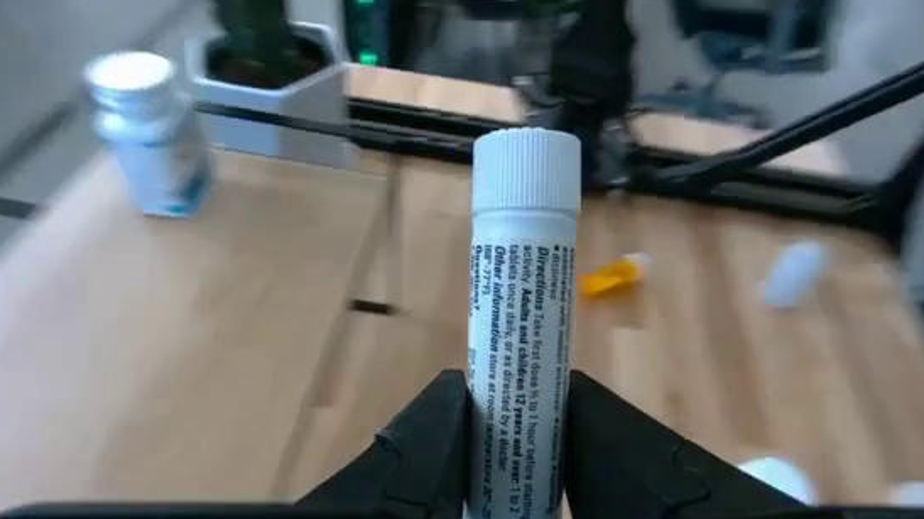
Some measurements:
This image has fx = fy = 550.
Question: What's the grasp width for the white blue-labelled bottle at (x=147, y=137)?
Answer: 5 cm

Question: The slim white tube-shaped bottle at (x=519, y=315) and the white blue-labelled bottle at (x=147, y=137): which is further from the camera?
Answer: The white blue-labelled bottle

